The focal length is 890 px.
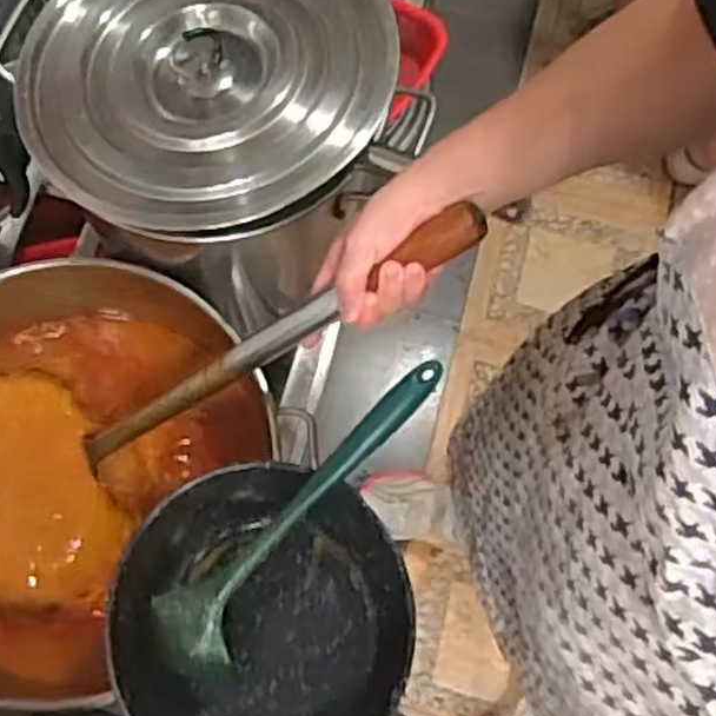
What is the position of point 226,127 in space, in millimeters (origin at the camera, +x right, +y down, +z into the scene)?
(-103, -180, 673)

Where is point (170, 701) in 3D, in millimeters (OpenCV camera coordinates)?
(-135, 242, 646)

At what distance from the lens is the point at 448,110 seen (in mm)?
1485

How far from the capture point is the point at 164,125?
26.58 inches

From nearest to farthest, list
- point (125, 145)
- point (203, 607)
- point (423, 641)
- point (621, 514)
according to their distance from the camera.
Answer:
point (621, 514) → point (203, 607) → point (125, 145) → point (423, 641)

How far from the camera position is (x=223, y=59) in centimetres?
71.2

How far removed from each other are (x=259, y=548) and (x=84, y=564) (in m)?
0.23

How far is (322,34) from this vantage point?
0.70 meters

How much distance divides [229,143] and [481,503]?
35.4cm

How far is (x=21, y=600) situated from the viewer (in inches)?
29.75

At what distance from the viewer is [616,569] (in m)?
0.40

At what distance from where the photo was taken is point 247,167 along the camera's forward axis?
66.5cm

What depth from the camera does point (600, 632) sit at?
416 millimetres

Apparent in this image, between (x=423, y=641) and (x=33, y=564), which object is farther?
(x=423, y=641)

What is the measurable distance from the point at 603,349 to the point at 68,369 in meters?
0.54

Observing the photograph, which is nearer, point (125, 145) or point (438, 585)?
point (125, 145)

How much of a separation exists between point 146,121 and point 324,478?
31.2 cm

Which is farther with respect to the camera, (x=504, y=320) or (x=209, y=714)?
(x=504, y=320)

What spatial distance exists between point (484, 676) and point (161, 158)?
3.135 feet

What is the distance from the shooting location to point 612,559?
15.64 inches

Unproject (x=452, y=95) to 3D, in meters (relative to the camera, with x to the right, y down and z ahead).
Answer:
(0.161, -0.447, 1.497)

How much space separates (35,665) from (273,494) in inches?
11.41

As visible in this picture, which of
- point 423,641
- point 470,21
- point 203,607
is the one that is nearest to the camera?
point 203,607
